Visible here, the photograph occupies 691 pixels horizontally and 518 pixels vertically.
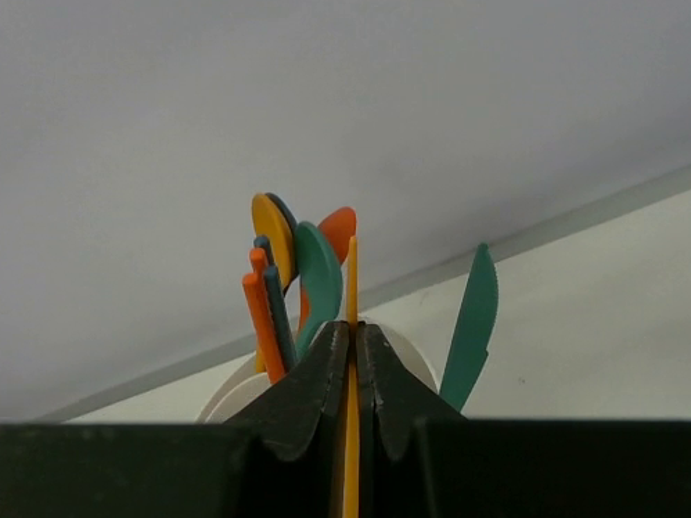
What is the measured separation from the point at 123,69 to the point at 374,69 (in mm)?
146

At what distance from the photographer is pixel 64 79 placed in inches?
12.75

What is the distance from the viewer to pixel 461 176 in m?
0.363

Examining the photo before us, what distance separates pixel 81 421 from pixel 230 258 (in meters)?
0.266

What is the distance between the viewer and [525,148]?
1.134 ft

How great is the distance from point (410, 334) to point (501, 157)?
0.430 feet

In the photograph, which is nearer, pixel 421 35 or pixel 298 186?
pixel 421 35

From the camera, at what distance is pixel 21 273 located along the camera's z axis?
0.450m

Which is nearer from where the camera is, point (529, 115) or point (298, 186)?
point (529, 115)

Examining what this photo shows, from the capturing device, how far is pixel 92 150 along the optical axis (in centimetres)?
36.0

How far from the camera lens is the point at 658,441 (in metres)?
0.033

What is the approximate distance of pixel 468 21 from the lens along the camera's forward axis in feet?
0.955

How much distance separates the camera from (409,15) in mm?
290

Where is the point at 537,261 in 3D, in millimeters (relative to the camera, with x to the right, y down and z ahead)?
(123, 1, 348)

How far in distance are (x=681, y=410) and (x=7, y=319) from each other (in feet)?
1.728

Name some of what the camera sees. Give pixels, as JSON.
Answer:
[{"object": "thin orange utensil", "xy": [352, 497]}, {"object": "teal knife", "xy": [470, 331]}, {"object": "cup", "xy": [227, 396]}]

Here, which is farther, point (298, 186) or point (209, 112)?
point (298, 186)

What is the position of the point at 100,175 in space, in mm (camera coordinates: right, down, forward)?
(-168, -57, 374)
